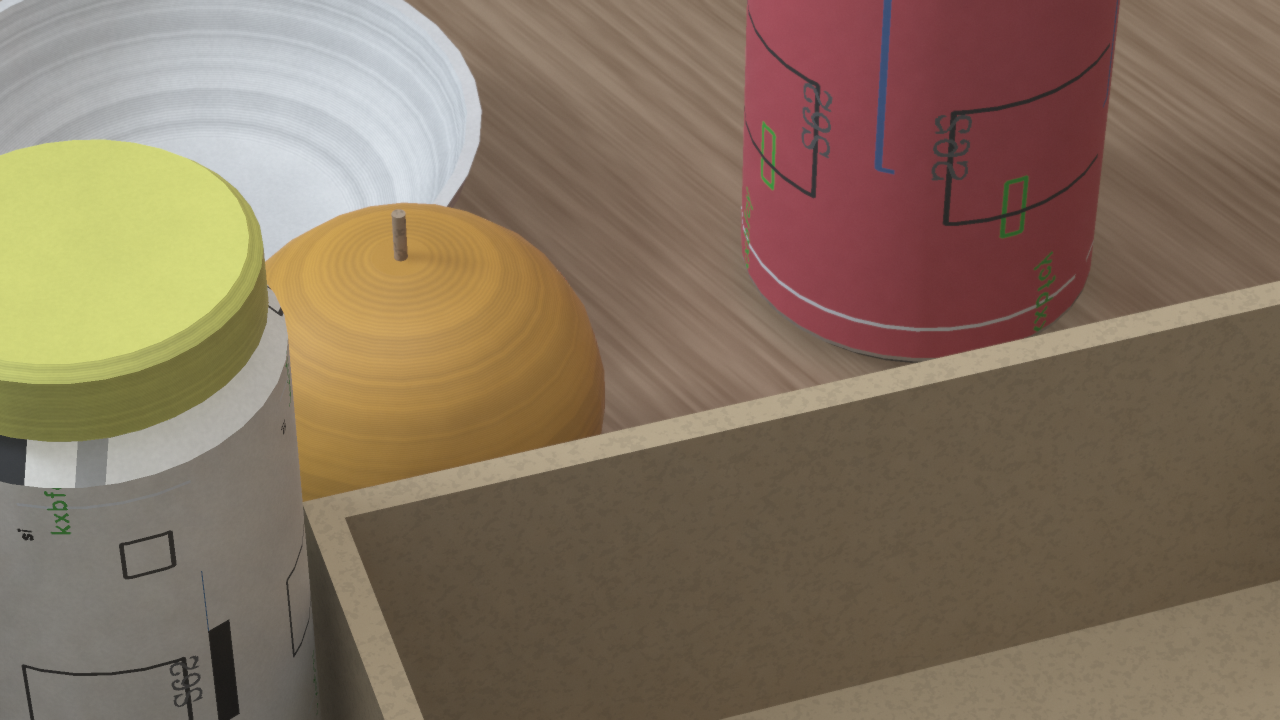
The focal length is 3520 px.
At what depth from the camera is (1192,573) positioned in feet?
2.17

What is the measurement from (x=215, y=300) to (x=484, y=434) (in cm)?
13.0

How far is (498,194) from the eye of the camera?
0.77m

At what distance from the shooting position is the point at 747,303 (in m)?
0.74

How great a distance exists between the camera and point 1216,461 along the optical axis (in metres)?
0.64

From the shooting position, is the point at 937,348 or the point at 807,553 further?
the point at 937,348

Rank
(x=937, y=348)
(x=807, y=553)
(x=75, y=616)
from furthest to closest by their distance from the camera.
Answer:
(x=937, y=348) > (x=807, y=553) > (x=75, y=616)

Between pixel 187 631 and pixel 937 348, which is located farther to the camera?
pixel 937 348

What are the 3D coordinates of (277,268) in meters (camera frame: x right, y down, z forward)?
(-0.067, -0.017, 0.650)

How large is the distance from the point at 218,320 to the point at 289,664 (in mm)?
75

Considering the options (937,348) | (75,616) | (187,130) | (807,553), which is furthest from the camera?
(187,130)

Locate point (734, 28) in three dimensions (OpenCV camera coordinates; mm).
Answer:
(22, -76, 810)

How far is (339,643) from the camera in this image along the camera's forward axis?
0.58 meters

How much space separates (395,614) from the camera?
600 mm

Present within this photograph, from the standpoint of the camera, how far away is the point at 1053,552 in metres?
0.65

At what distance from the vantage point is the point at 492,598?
1.984 feet

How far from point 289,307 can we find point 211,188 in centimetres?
11.3

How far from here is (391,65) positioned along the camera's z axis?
2.503 ft

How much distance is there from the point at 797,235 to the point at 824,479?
10.8cm

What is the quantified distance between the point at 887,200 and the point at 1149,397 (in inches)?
3.39

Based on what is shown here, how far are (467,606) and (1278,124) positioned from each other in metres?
0.27

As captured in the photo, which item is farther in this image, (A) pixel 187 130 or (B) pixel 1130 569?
(A) pixel 187 130

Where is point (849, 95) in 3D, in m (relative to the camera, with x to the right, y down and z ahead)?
(0.040, -0.051, 0.678)
